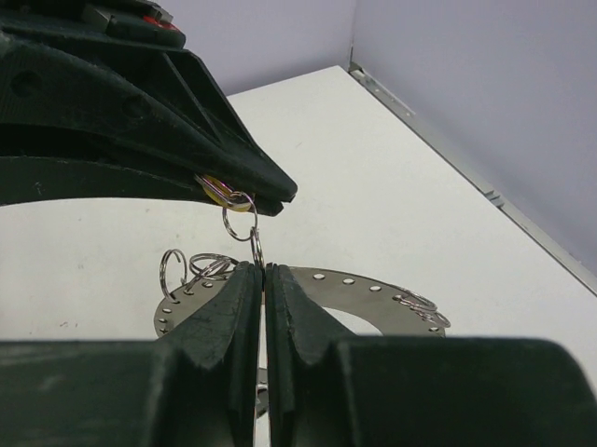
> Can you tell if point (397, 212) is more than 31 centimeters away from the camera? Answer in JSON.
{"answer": true}
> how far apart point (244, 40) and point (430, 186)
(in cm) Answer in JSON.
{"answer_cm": 42.1}
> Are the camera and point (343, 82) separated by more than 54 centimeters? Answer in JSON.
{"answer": true}
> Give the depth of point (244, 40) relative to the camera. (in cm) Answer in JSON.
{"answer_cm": 73.2}
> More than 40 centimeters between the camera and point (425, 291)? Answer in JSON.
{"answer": true}
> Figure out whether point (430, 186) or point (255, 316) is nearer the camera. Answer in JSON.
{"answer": "point (255, 316)"}
